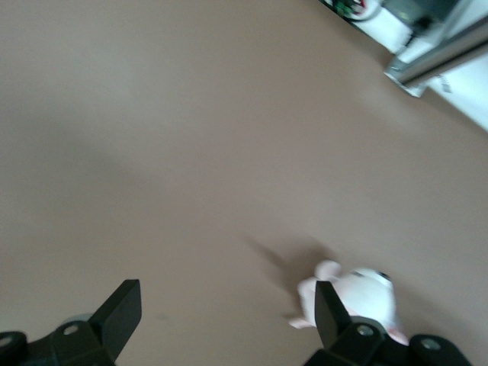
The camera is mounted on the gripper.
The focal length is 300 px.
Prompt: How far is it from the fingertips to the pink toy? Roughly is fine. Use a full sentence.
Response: The separation between the fingertips and the pink toy measures 34 centimetres.

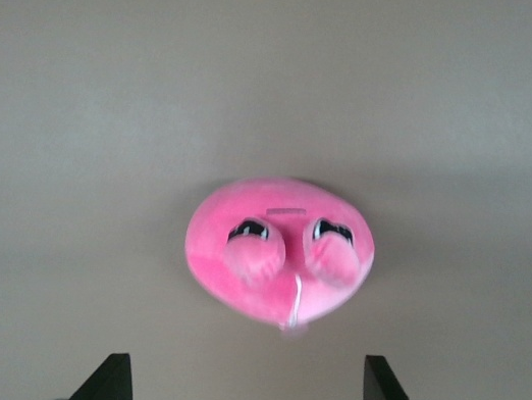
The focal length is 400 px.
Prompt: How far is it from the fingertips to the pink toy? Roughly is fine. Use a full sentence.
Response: The separation between the fingertips and the pink toy measures 15 centimetres.

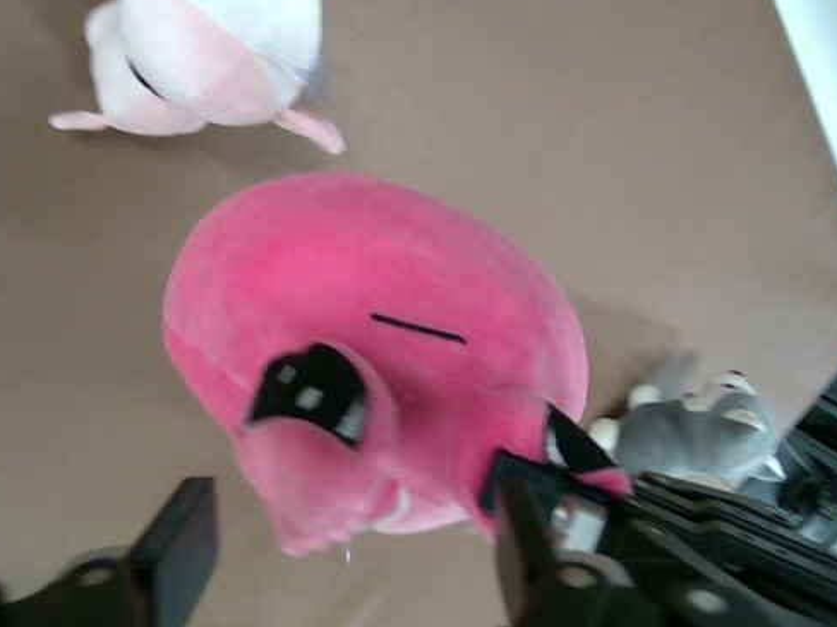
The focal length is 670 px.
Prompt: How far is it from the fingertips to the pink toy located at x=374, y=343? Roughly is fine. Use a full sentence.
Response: The separation between the fingertips and the pink toy located at x=374, y=343 measures 9 centimetres.

